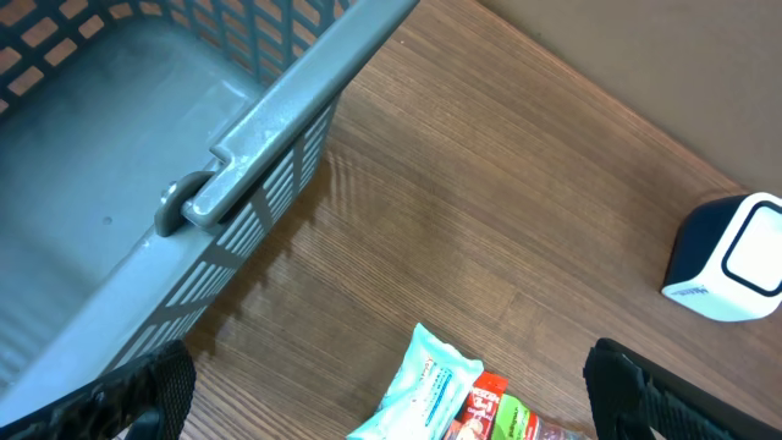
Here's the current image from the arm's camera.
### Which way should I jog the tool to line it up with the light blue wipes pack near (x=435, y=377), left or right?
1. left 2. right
2.

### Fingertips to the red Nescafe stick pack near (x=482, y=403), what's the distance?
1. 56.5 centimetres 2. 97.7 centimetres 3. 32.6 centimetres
3.

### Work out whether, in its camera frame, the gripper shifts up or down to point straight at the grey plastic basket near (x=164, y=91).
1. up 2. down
1.

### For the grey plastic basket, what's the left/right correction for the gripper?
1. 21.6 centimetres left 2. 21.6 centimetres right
1.

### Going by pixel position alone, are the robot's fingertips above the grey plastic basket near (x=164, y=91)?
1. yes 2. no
2.

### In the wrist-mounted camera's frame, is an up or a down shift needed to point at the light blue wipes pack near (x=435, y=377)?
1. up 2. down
2.

